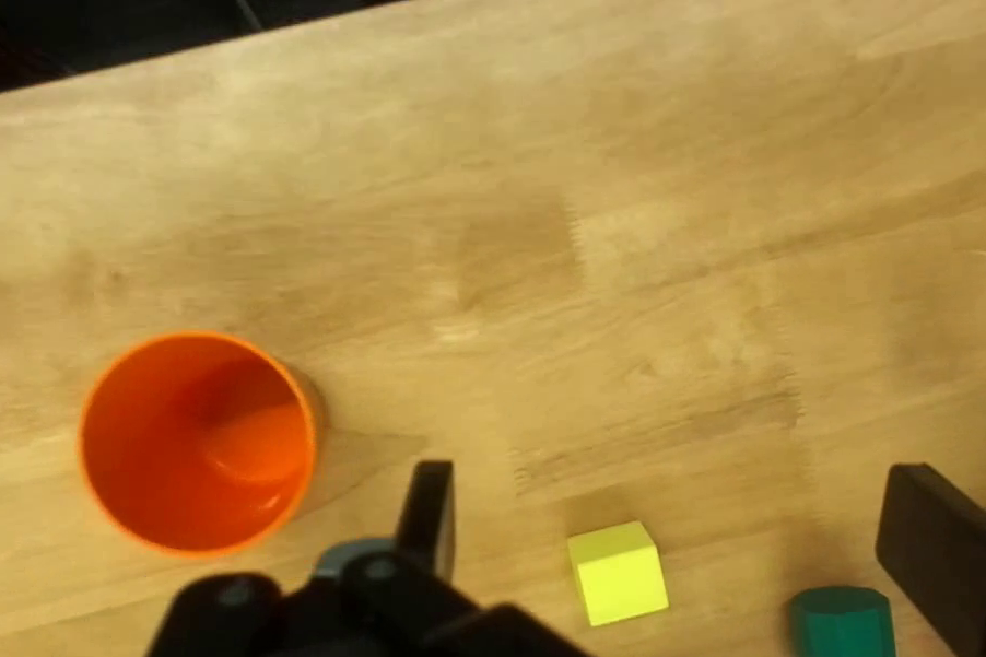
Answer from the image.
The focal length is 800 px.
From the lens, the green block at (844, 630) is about 0.332 m away.
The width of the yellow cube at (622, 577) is 0.036 m.
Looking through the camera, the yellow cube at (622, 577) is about 0.332 m away.
